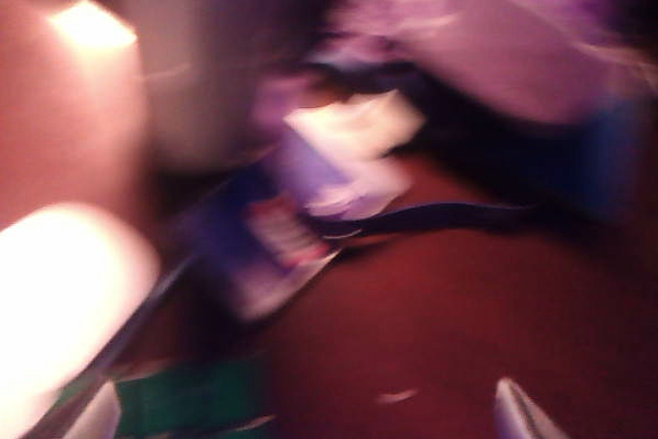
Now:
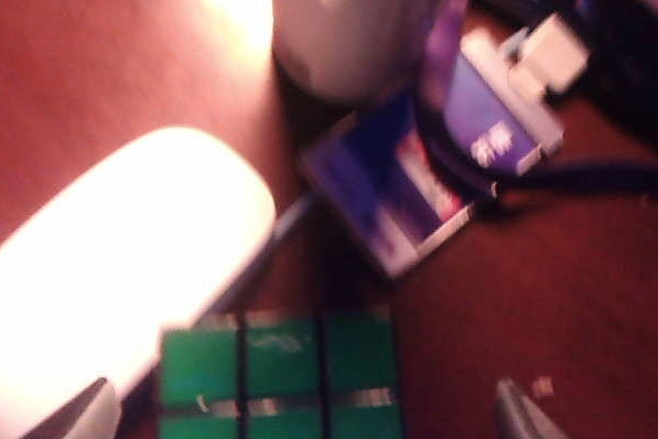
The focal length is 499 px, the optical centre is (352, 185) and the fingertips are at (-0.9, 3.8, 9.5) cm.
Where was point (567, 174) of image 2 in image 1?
[407, 217]
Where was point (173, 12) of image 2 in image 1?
[53, 106]
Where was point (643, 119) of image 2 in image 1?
[471, 164]
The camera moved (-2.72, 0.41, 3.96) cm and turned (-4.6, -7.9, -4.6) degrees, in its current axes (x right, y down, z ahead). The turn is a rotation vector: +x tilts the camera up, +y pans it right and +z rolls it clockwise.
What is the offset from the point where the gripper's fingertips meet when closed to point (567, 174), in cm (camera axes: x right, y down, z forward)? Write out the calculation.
In image 1: (407, 217)
Lens distortion: small
With the camera's turn undone = (407, 217) rotated by (4.6, 7.9, 4.6) degrees = (477, 184)
Disparity in x = 477 - 567 = -90 px
Pixels from centre = 477 - 352 = 125 px
Depth = (focal length × move right - pixels from centre × move ahead) / disparity = (499 × (-2.72) - 125 × 3.96) / (-90) = (-1357.28 - 495) / (-90) = -1852.28 / (-90) = 20.6 cm
Right of the camera = (x - centre x) × depth / focal length = (567 - 352) × 20.6 / 499 = 8.9 cm
Down from the camera = (y - centre y) × depth / focal length = (174 - 185) × 20.6 / 499 = -0.5 cm
Offset = (right, down, depth) - fingertips = (8.9, -0.5, 20.6) - (-0.9, 3.8, 9.5) = (9.8, -4.3, 11.1) cm
Would the fingertips close on that exact spot? no
